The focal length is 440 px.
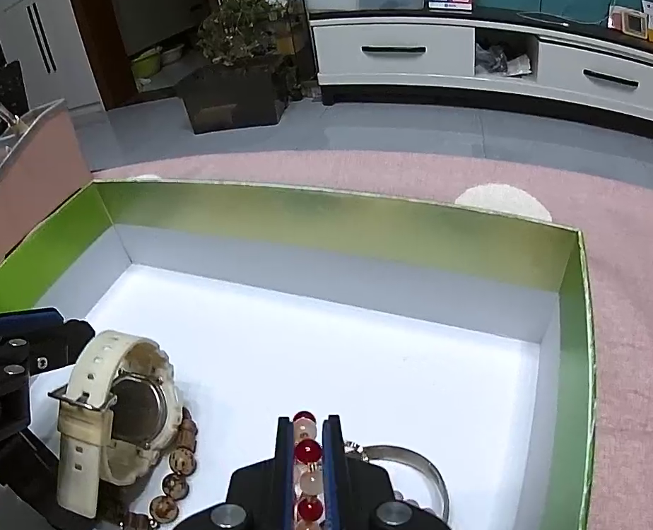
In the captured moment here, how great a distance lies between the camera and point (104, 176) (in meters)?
0.433

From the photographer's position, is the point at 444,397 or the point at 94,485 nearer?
the point at 94,485

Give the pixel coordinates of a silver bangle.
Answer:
(423, 468)

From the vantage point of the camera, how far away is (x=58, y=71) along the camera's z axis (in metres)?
2.176

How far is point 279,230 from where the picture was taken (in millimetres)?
219

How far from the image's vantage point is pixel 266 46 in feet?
5.547

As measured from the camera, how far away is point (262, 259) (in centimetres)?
23.8

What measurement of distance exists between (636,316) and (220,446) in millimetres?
241

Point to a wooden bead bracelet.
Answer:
(175,482)

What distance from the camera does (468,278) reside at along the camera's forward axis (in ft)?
0.637

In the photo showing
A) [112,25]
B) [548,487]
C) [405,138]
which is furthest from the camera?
[112,25]

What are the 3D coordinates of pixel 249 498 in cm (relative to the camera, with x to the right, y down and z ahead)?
(-1.6, 4.8, 7.9)

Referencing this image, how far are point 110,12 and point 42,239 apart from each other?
8.814ft

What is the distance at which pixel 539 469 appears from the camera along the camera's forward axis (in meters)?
0.132

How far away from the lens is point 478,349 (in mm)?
205

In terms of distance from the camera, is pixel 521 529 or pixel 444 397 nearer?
pixel 521 529

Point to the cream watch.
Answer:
[112, 419]

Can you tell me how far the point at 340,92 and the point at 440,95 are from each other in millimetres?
401

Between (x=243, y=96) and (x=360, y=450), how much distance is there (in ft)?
5.276

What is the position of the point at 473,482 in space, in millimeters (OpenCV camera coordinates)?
(62, 87, 155)
